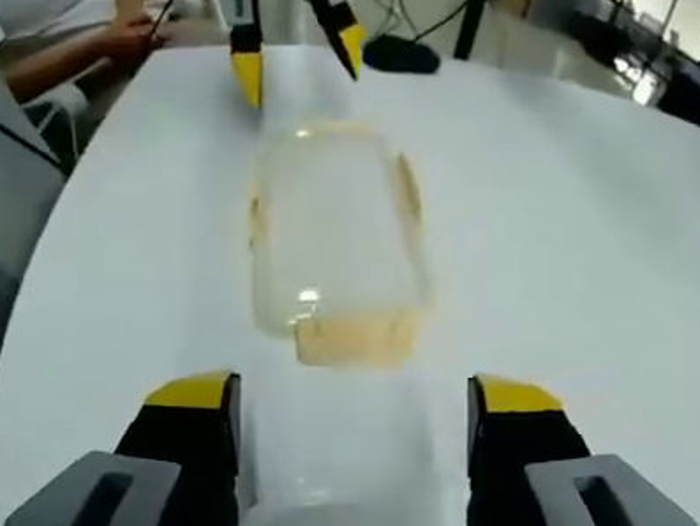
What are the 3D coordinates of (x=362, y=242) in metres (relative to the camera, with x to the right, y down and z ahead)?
(0.008, -0.013, 0.241)

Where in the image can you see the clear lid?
[332, 509]

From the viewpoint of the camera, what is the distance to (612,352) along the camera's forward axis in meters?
0.208

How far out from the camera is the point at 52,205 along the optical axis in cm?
23.2

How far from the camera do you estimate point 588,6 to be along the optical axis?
3122 mm

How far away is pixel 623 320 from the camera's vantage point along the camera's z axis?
0.225 meters

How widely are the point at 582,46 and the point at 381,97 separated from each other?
15.970 feet

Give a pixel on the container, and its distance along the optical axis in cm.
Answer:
(335, 226), 24.6 cm

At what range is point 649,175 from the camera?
36.1 cm

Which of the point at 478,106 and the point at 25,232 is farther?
the point at 478,106

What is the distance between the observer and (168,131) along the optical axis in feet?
0.948

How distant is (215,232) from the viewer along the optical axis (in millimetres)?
232

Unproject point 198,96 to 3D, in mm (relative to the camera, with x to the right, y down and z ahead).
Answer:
(-155, -165, 328)

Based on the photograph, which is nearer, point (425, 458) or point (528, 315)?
point (425, 458)

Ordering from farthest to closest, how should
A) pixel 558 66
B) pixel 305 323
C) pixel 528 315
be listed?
pixel 558 66 → pixel 528 315 → pixel 305 323

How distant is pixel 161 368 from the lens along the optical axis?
0.174 meters

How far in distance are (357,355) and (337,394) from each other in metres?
0.024

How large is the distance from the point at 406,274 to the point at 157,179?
0.195 m

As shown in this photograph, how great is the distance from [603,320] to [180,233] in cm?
30.0
